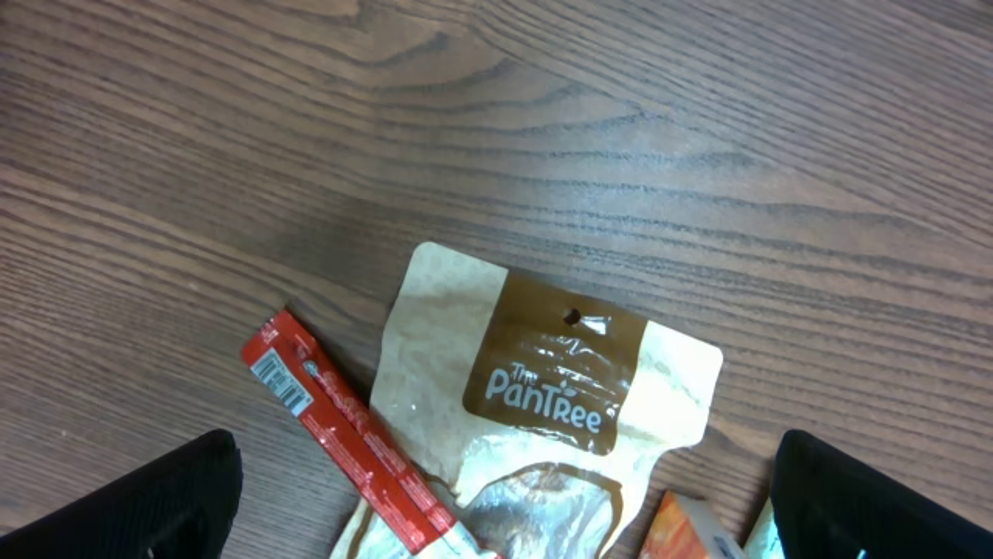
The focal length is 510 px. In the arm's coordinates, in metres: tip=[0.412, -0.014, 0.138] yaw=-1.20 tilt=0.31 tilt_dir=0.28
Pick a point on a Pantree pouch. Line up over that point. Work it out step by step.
Pantree pouch: at (539, 390)
Going straight down, the gripper lands at: (487, 315)
Gap right in the picture: about 0.023 m
Gap up in the picture: about -0.030 m
Picture right, in the arm's axes = (cos(yaw), sin(yaw)) = (cos(-1.20), sin(-1.20)) = (0.362, -0.932)
Picture up, in the arm's axes = (-sin(yaw), cos(yaw)) = (0.932, 0.362)
Move = gap right * picture right + gap up * picture up = 0.023 * (0.362, -0.932) + (-0.030) * (0.932, 0.362) = (-0.020, -0.032) m
New position = tip + move = (0.412, -0.014) + (-0.020, -0.032) = (0.392, -0.046) m
Length of the move = sqrt((-0.020)^2 + (-0.032)^2) = 0.038 m
Already lined up (within 0.02 m)? 0.038 >= 0.02, so no
